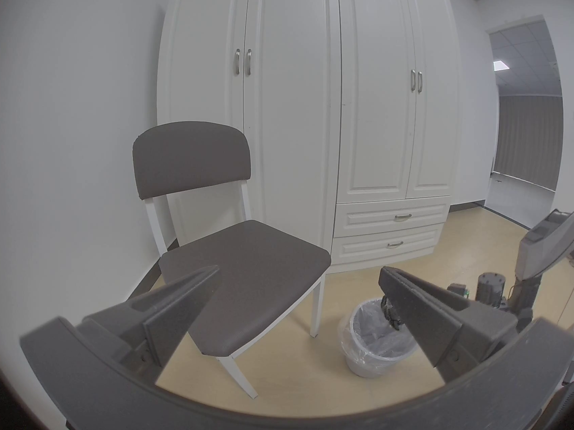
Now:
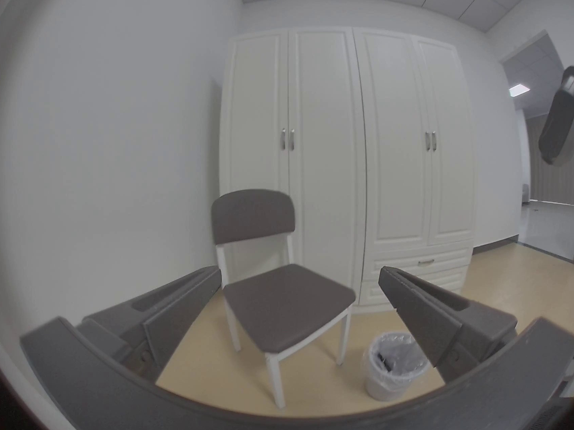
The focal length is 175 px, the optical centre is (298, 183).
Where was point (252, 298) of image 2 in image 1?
[194, 270]
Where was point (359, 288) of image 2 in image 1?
[330, 246]
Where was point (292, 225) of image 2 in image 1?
[247, 171]
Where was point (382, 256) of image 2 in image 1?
[356, 209]
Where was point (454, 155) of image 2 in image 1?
[439, 102]
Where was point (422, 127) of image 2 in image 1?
[407, 65]
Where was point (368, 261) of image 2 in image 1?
[340, 214]
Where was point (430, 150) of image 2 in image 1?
[415, 91]
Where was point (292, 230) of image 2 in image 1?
[248, 176]
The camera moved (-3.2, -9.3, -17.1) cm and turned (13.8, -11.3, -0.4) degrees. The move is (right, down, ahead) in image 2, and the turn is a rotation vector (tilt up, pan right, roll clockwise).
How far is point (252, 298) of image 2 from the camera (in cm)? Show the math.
Same point in image 1: (194, 270)
Lens distortion: too large to triangulate
Depth ≈ 52.4 cm
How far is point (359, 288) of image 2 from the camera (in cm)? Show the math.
Same point in image 1: (330, 246)
Lens distortion: too large to triangulate
Depth ≈ 89.1 cm
